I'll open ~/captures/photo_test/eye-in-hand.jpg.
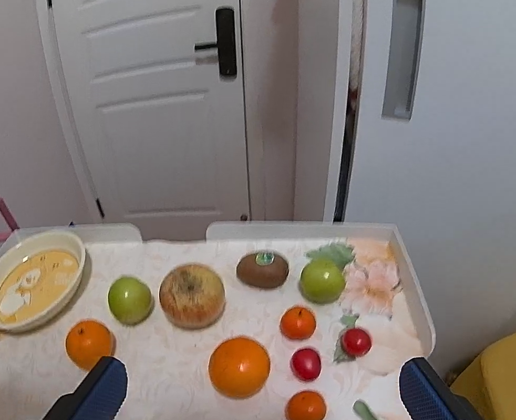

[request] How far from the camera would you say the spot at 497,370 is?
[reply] 21.7 in
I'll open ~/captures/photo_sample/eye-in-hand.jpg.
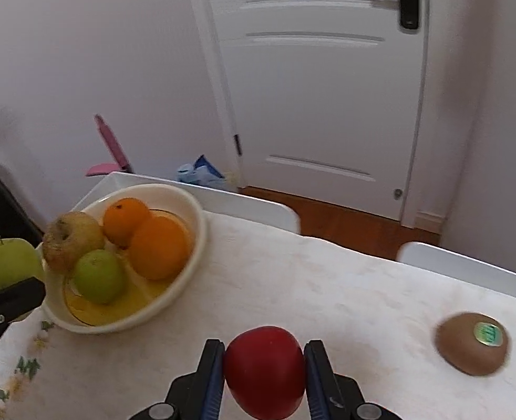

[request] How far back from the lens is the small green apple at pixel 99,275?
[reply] 10.3 in
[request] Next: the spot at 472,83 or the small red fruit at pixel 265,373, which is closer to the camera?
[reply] the small red fruit at pixel 265,373
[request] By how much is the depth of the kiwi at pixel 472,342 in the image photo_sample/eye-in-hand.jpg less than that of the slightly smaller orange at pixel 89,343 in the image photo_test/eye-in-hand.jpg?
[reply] 4.1 in
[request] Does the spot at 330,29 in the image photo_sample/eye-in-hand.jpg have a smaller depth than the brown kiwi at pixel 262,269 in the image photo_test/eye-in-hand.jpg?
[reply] no
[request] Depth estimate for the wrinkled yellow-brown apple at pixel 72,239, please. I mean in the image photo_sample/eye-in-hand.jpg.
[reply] 11.3 in
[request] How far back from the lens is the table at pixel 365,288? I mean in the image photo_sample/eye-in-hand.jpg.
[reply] 10.5 in
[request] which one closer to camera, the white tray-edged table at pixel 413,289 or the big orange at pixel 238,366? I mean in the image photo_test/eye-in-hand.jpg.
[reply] the big orange
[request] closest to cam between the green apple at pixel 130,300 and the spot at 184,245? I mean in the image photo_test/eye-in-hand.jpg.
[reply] the green apple at pixel 130,300
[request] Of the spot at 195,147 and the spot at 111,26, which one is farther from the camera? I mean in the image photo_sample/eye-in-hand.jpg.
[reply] the spot at 195,147
